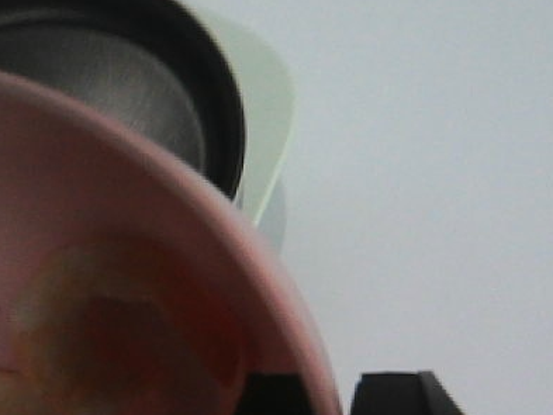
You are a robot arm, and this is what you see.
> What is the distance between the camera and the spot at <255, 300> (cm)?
The spot at <255, 300> sits about 16 cm away.
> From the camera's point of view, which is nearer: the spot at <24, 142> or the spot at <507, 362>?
That would be the spot at <24, 142>.
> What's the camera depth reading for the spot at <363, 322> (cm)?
I'd estimate 38 cm.
